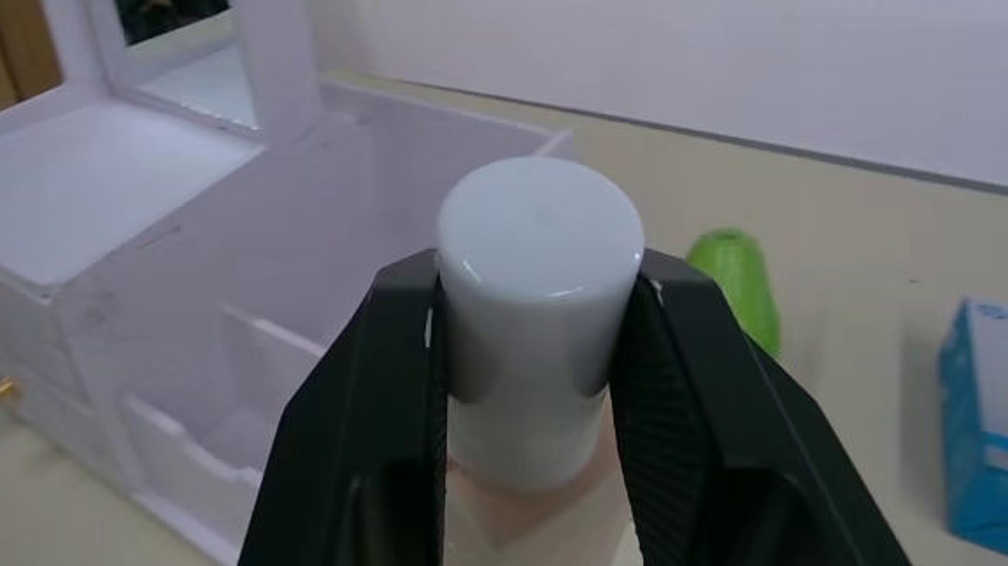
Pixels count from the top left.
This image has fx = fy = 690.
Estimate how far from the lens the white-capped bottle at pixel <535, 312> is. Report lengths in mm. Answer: Approximately 76 millimeters.
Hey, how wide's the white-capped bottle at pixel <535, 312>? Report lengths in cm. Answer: Approximately 2.0 centimeters.
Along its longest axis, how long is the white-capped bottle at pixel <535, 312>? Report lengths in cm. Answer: Approximately 4.8 centimeters.
